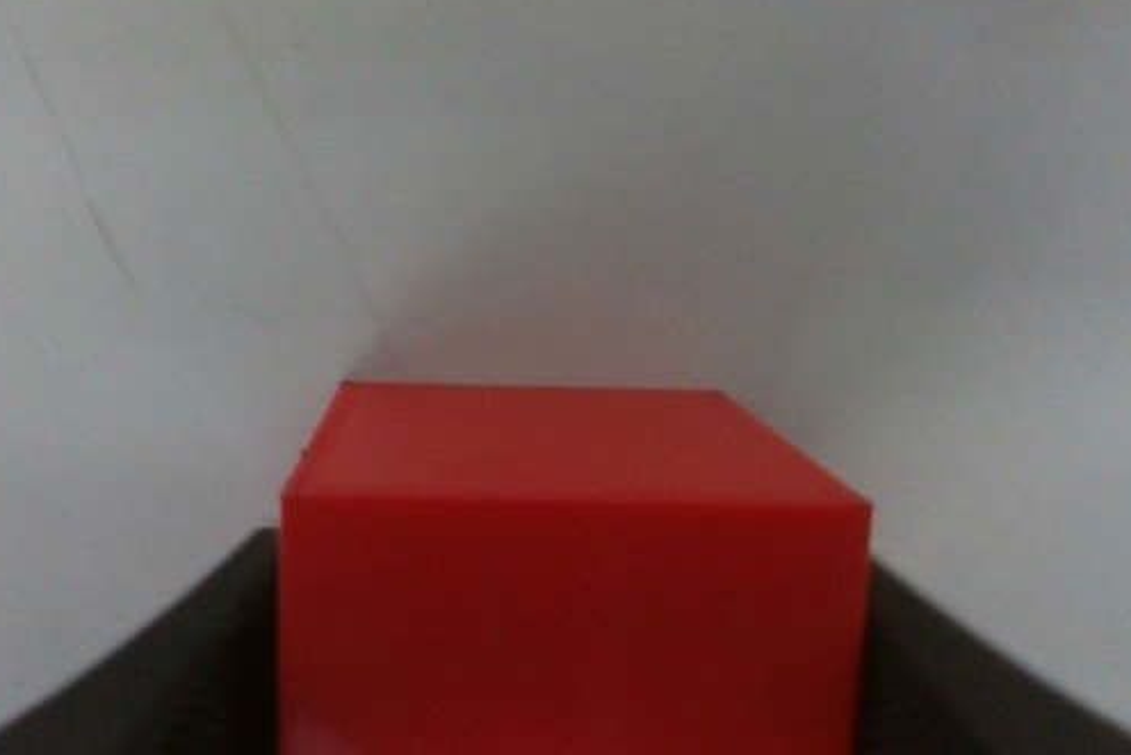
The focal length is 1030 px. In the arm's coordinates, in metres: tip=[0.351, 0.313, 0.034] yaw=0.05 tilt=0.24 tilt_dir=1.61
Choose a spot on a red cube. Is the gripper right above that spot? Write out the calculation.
Red cube: at (575, 562)
Spot straight below the gripper: (539, 617)
Offset right in the picture ≈ 0.002 m
Offset up in the picture ≈ 0.016 m
Picture right, in the arm's axes = (cos(yaw), sin(yaw)) = (cos(0.05), sin(0.05)) = (0.999, 0.050)
Picture up, in the arm's axes = (-sin(yaw), cos(yaw)) = (-0.050, 0.999)
Move = offset right × picture right + offset up × picture up = 0.002 × (0.999, 0.050) + 0.016 × (-0.050, 0.999) = (0.001, 0.016) m
Goal = tip + move = (0.351, 0.313) + (0.001, 0.016) = (0.352, 0.329) m
Distance to move = √(0.001² + 0.016²) = 0.016 m
Lined up (within 0.02 m)? 0.016 < 0.02, so yes
